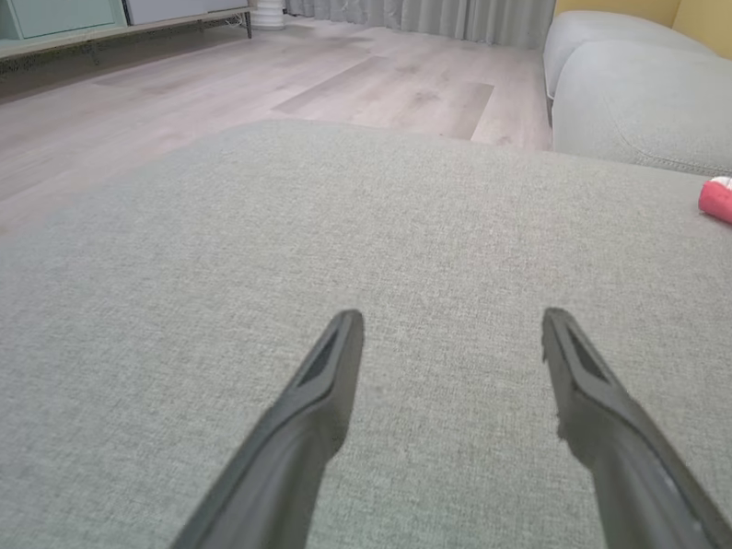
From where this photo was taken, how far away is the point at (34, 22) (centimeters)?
166.6 cm.
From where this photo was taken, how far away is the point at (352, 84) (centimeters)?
204.4 cm.
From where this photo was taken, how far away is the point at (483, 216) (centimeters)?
28.3 cm.
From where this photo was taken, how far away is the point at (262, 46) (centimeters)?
260.3 cm.
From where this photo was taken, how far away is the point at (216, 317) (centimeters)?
21.9 cm.
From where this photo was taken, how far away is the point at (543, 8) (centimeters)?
307.0 cm.
